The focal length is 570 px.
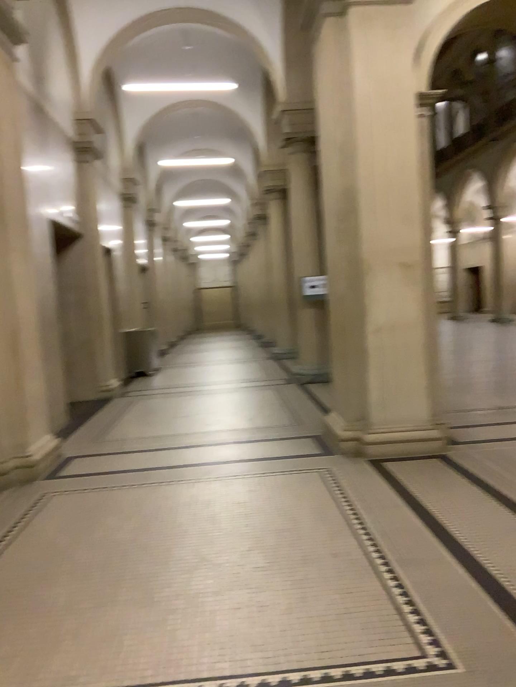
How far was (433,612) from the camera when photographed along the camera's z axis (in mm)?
2566

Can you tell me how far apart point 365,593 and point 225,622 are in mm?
694

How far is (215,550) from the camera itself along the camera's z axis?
3361mm

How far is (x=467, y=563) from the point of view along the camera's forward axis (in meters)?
3.01

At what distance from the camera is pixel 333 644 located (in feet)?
7.84

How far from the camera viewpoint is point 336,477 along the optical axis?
4.52 meters

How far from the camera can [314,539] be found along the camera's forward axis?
3430 mm

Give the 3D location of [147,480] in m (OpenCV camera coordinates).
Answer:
(-0.90, 1.20, 4.74)

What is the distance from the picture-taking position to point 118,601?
2.84 meters

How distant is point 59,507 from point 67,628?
1792mm

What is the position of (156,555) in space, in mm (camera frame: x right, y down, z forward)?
(-589, 1283, 3344)

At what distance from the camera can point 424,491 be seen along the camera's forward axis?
4117mm

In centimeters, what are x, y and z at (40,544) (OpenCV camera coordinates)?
(-137, 133, 364)

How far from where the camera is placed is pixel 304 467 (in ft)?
15.9
